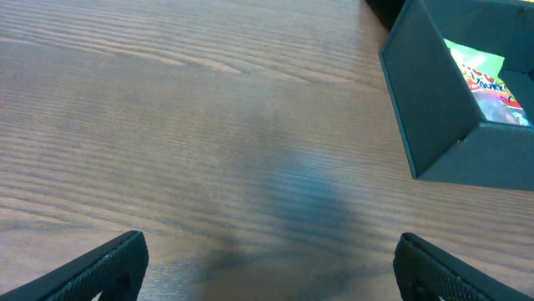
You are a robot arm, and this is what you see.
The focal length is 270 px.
- the container seen at x=441, y=125 L-R distance from jaws: 14 centimetres right
- forward gripper travel left to the container seen at x=441, y=125: 13 centimetres
